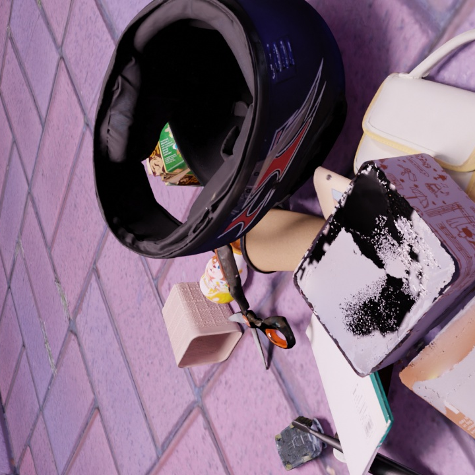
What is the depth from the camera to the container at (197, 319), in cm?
97.2
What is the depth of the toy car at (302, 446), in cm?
82.1
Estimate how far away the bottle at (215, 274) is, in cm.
91.1
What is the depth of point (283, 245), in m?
0.717
